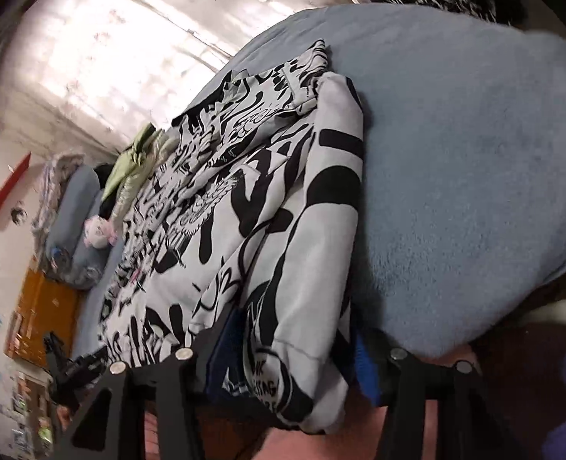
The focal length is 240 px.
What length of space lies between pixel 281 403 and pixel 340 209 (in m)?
0.086

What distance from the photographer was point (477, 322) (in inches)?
2.59

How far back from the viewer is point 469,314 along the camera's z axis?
6.9 centimetres

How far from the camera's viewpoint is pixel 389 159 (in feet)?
0.437

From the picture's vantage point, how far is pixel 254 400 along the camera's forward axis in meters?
0.086

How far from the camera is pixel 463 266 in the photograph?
0.264 feet

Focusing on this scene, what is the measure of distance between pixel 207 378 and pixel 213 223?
10.4 centimetres

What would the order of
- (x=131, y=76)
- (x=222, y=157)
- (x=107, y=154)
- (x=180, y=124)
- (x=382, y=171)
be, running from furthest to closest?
(x=107, y=154) > (x=131, y=76) > (x=180, y=124) > (x=222, y=157) > (x=382, y=171)

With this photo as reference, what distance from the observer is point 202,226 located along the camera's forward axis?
15.7 centimetres

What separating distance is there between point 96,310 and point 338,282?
3.607 ft

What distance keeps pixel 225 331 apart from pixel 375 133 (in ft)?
0.512

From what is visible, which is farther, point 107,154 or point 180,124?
point 107,154

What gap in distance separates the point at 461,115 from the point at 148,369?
0.706ft

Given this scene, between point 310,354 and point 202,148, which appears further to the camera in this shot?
point 202,148

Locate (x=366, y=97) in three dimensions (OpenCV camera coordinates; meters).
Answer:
(0.073, -0.120, 0.179)

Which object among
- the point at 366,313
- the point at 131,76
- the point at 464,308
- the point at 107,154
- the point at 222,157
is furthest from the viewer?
the point at 107,154

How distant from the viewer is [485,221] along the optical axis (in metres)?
0.080

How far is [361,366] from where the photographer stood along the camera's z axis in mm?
73

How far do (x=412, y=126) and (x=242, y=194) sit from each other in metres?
0.125

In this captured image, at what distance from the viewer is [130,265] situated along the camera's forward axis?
16.73 inches

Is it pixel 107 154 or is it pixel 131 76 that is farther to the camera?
pixel 107 154

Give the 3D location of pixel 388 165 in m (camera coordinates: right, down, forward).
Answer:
(0.064, -0.041, 0.132)

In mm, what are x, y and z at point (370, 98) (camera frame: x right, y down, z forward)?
(75, -117, 174)
